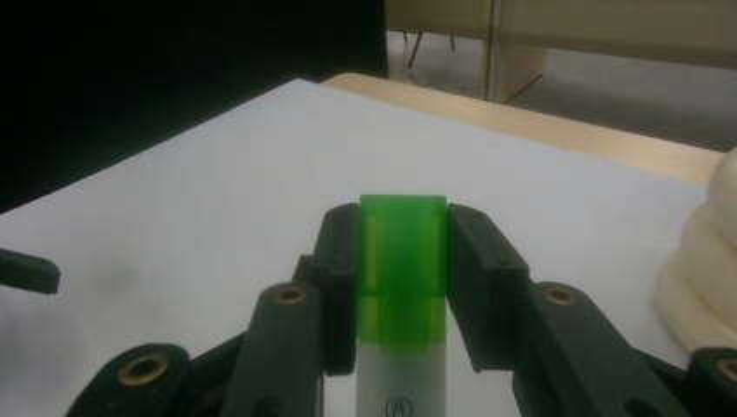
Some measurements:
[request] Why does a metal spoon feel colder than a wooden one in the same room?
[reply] Metal conducts heat away from your hand faster than wood does.
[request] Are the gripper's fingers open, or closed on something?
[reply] Closed on an object
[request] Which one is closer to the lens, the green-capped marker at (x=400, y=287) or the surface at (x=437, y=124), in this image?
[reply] the green-capped marker at (x=400, y=287)
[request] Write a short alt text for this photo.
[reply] Black robot gripper holding a green-topped object
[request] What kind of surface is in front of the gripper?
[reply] It is a white tabletop or sheet with a light wood edge visible behind it.
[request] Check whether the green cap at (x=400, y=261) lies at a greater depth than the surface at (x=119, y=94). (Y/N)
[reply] N
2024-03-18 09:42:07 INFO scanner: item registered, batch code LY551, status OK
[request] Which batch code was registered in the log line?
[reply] The log line registered batch code LY551.
